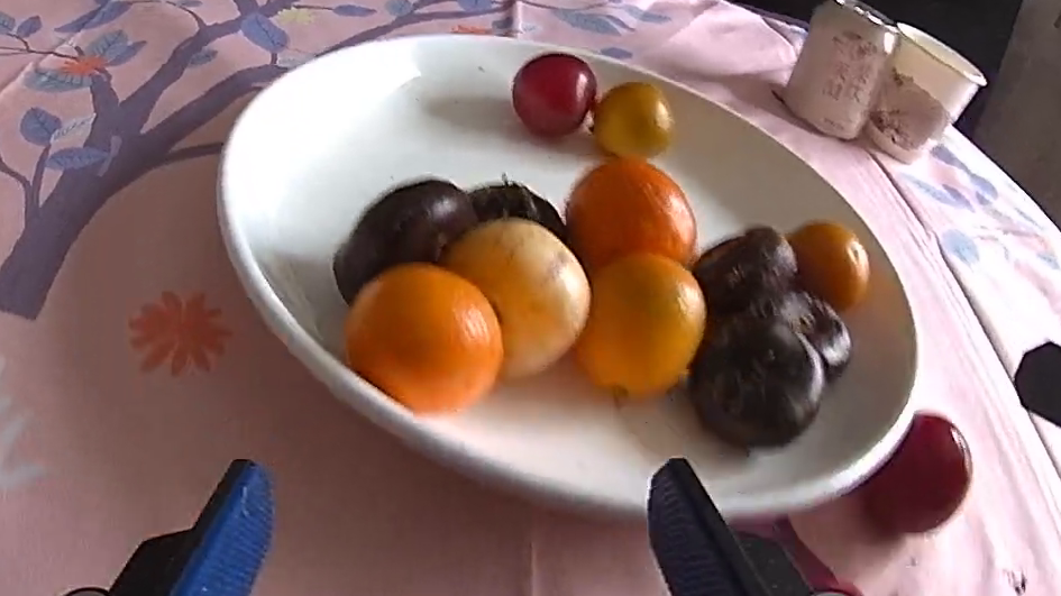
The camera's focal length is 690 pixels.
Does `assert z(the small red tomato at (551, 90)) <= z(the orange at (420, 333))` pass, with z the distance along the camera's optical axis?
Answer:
no
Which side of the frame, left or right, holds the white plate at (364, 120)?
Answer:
left
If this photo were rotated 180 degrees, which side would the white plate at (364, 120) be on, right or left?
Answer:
right
